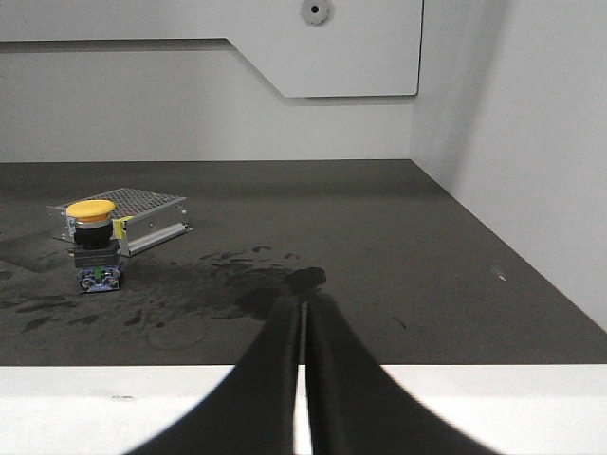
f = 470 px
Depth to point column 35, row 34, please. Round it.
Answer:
Its depth is about 36 inches.
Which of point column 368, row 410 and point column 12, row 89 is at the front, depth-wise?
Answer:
Point column 368, row 410 is closest.
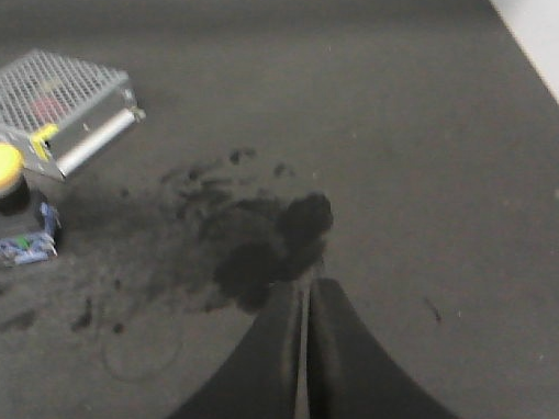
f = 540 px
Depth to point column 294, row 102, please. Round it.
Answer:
Its depth is about 19 inches.
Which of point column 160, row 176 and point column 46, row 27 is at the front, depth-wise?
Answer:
Point column 160, row 176 is closest.
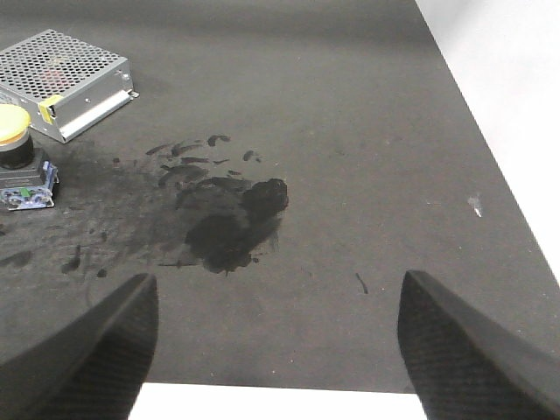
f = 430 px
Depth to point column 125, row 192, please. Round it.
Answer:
Its depth is about 14 inches.
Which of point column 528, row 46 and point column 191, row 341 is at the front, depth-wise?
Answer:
Point column 191, row 341 is closest.
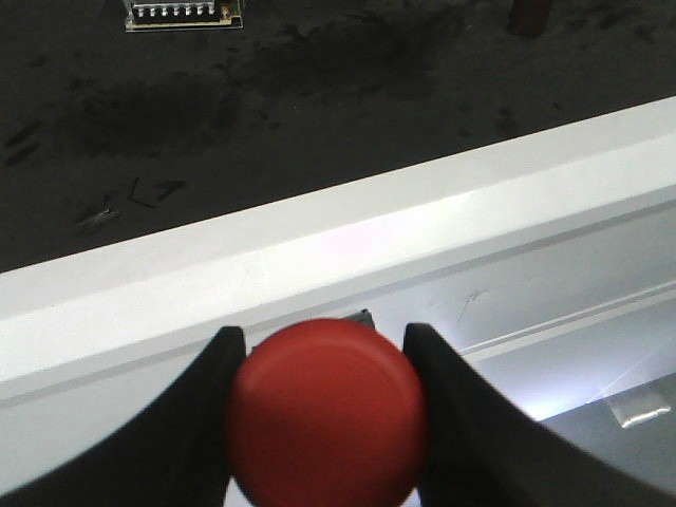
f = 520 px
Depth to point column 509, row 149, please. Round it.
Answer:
Its depth is about 13 inches.
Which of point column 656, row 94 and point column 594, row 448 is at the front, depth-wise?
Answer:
Point column 656, row 94 is closest.
